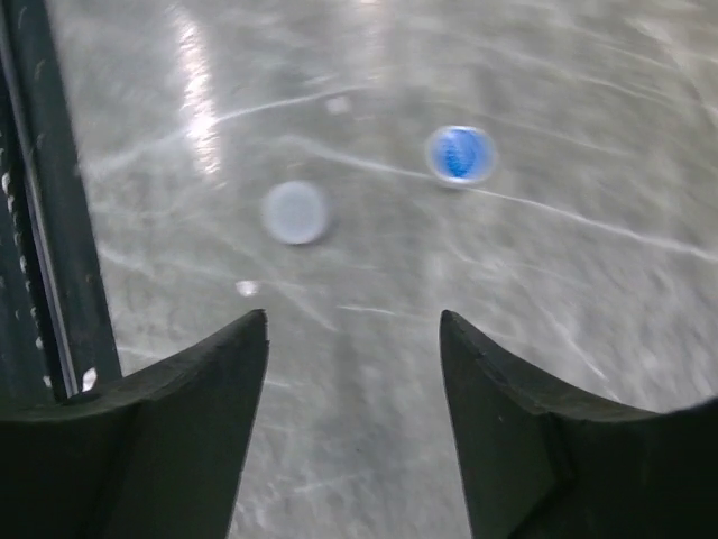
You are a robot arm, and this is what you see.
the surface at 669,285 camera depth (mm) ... 252
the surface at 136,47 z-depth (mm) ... 220
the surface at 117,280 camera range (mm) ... 229
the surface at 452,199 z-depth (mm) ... 238
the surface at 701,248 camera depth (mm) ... 252
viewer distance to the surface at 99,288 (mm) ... 232
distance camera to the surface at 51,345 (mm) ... 232
